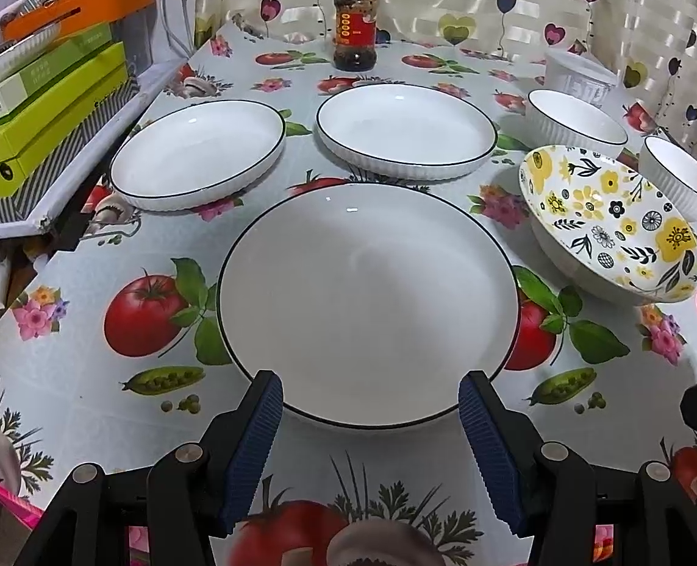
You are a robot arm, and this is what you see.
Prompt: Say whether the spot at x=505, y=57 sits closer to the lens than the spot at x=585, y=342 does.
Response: no

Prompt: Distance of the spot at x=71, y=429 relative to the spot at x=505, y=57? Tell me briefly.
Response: Taking depth into account, the spot at x=505, y=57 and the spot at x=71, y=429 are 33.5 in apart.

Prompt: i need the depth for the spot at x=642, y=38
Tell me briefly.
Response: Relative to the camera, the spot at x=642, y=38 sits at a depth of 18.2 in.

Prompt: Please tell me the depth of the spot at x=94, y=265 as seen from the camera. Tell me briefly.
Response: The spot at x=94, y=265 has a depth from the camera of 10.2 in.

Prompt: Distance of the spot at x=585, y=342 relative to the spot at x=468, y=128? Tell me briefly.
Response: Measured point to point, the spot at x=468, y=128 and the spot at x=585, y=342 are 10.0 in apart.

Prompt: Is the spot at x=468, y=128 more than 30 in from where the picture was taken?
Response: no

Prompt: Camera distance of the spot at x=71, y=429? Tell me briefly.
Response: From the viewpoint of this photo, the spot at x=71, y=429 is 6.9 in away.

